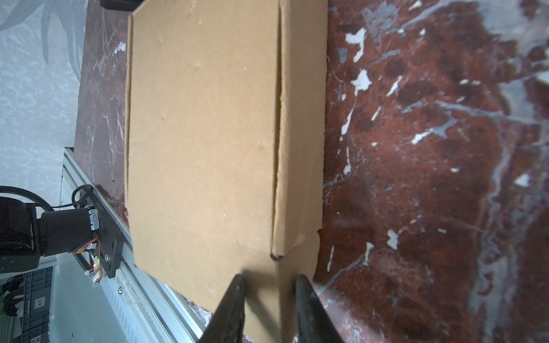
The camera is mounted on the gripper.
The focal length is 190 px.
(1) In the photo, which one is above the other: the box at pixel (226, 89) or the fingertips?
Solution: In the photo, the box at pixel (226, 89) is above the fingertips.
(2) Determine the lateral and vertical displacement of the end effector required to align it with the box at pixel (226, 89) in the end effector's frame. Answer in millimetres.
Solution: The sideways and vertical offset from the gripper's axis to the box at pixel (226, 89) is 20 millimetres to the left and 78 millimetres up.
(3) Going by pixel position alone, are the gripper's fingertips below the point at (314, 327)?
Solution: No.
